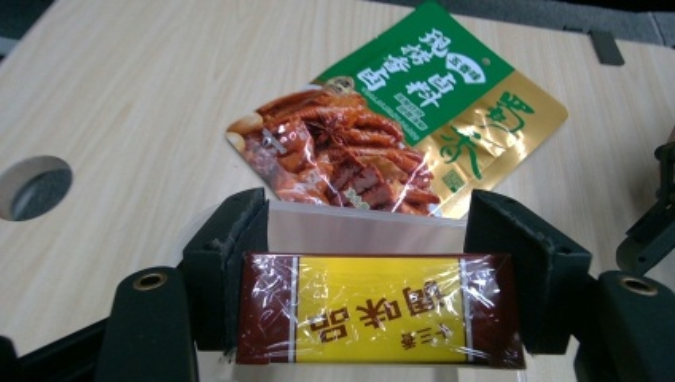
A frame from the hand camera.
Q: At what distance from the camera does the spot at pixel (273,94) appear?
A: 0.277 m.
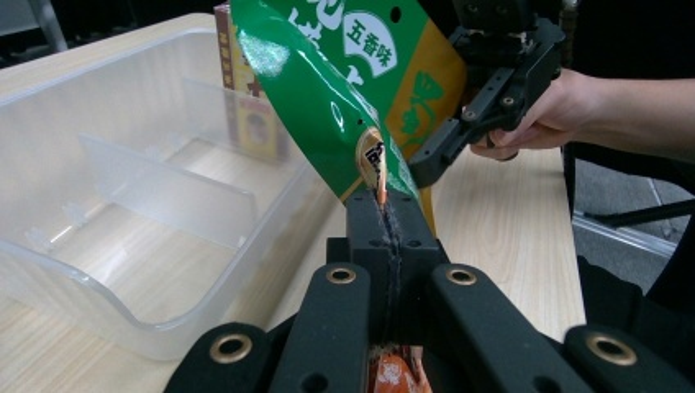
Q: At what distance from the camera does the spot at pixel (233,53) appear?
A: 0.265 m.
